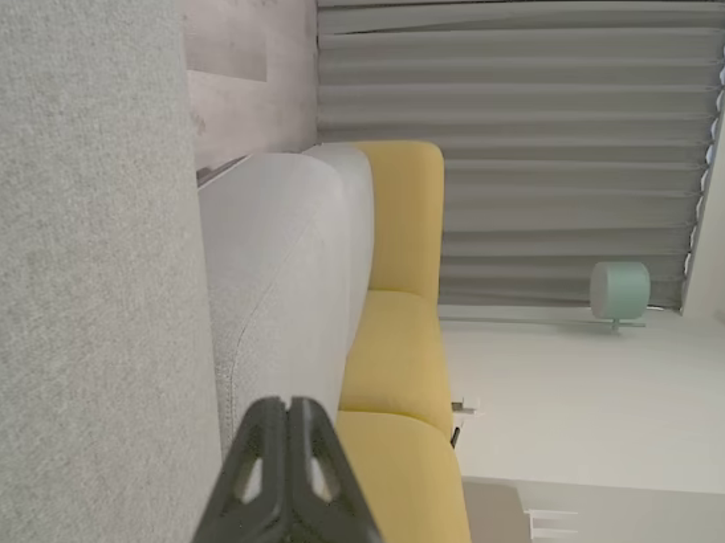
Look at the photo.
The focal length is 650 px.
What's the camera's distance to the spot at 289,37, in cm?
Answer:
274.8 cm.
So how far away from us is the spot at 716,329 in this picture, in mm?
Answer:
3570 mm.
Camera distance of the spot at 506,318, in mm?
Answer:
3663 mm.
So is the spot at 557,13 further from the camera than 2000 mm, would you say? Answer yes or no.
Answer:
Yes.
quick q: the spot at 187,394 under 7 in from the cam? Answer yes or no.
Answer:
No.
